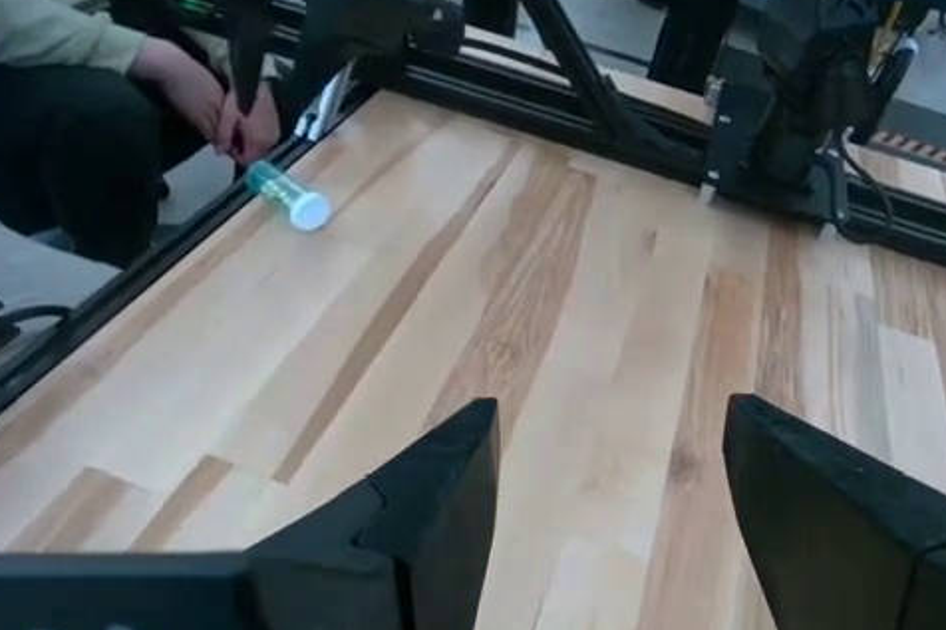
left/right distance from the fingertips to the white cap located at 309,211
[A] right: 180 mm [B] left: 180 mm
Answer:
[B]
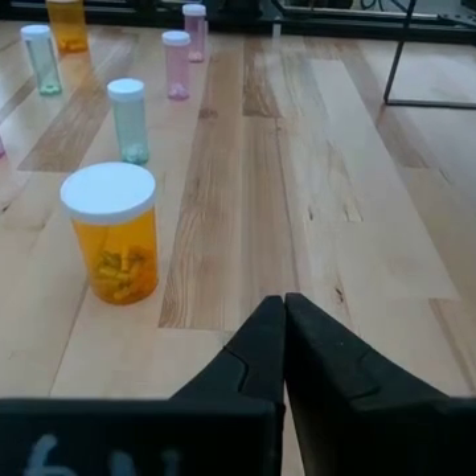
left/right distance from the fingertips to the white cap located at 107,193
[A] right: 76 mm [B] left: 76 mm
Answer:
[B]
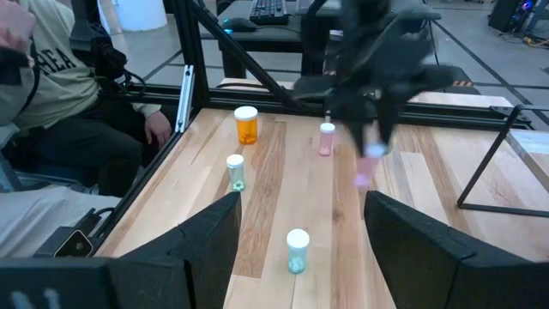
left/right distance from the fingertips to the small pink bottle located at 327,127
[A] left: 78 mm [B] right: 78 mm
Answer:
[B]
